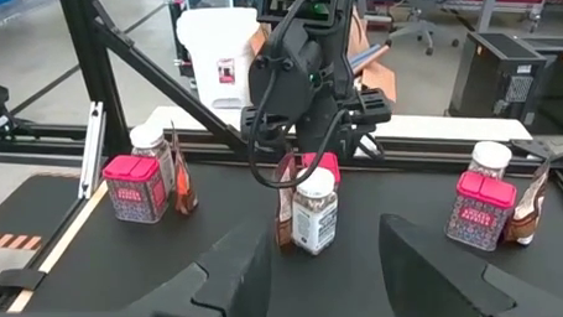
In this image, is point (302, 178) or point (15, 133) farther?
point (15, 133)

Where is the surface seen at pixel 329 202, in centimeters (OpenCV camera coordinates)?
(5.6, 5.1, 46.8)

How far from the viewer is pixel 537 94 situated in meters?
2.17

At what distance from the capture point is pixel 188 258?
1.681ft

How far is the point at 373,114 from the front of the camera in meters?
0.47

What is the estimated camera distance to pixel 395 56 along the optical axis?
11.454ft

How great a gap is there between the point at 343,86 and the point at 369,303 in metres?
0.25

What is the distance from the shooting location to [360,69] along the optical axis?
2384 millimetres

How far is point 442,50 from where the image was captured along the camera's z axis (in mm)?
3595

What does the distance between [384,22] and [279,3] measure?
4043 millimetres

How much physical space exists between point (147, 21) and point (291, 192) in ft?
13.53

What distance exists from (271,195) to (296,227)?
0.13m

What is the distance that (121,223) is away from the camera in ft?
1.86

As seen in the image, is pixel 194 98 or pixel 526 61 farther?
pixel 526 61

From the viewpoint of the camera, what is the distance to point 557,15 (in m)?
4.25

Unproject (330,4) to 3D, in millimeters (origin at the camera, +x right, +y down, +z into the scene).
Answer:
(47, -147, 380)

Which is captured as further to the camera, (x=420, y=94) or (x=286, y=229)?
(x=420, y=94)

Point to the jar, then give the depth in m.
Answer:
[314, 213], 0.459 m
